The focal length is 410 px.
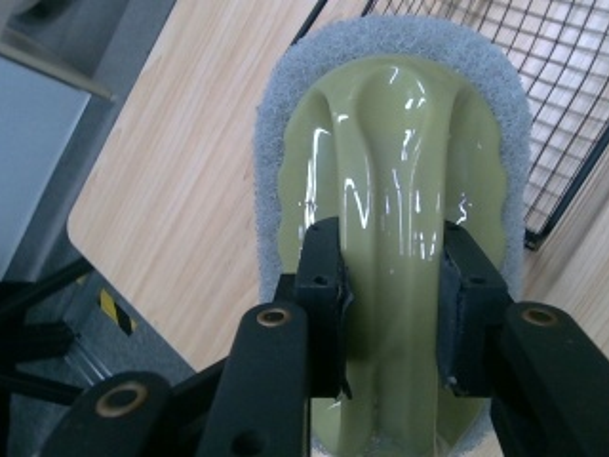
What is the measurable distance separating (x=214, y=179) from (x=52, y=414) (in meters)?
1.470

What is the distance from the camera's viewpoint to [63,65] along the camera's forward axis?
4.768ft

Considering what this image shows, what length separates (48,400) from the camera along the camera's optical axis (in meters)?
1.250

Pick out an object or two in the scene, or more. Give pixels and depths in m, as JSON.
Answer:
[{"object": "scrubber", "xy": [394, 179], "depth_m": 0.083}]

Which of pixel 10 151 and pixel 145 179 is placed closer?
pixel 145 179

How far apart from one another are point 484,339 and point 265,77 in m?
0.334

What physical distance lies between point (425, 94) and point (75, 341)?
5.361ft

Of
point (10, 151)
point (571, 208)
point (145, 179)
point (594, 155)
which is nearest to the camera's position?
point (594, 155)

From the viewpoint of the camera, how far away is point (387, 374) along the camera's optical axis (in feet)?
0.280

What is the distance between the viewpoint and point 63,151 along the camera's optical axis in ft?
4.589

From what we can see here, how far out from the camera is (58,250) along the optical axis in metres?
1.465

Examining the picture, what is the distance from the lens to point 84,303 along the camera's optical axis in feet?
4.753

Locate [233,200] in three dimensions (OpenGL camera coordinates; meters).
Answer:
(-0.061, 0.024, -0.366)

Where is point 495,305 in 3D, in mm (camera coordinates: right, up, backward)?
(35, -14, -73)

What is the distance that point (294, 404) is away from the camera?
0.053 metres

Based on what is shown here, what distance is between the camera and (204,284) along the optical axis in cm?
37.1

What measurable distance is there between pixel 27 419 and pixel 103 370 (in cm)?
39.6

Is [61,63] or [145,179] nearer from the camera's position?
[145,179]
